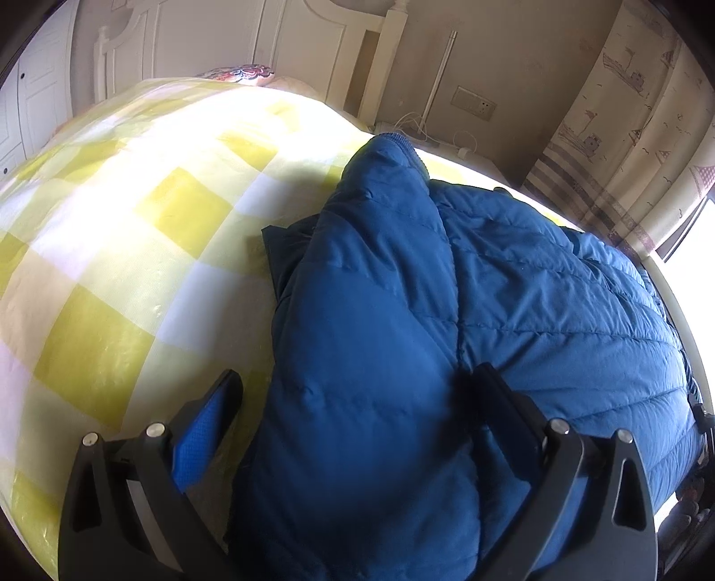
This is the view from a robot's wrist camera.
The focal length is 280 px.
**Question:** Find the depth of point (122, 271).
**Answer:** 11.0 centimetres

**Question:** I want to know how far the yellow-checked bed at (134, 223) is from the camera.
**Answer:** 12.2 centimetres

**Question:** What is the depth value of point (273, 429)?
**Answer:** 7.8 centimetres

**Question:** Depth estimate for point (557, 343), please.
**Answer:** 12.3 centimetres

